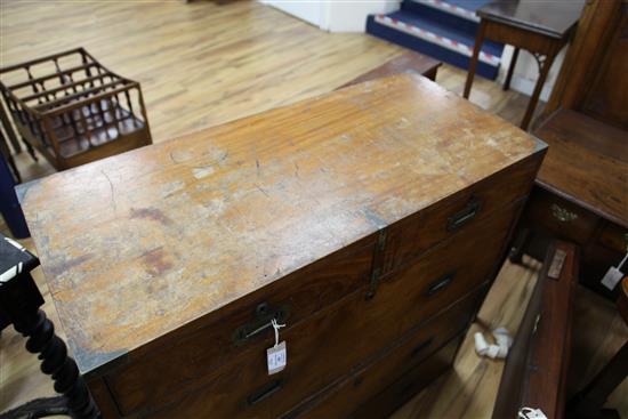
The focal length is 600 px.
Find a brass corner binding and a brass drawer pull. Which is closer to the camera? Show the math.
Brass corner binding: at (377, 264), depth ≈ 120.8 cm
Brass drawer pull: at (260, 322), depth ≈ 106.7 cm
Comparison: 106.7 < 120.8
Answer: brass drawer pull
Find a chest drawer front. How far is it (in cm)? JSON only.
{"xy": [457, 214], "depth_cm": 129.2}
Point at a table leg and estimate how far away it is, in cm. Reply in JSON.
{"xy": [474, 58], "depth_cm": 300.2}
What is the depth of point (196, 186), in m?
1.18
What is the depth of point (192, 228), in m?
1.09
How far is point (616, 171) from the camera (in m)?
1.79
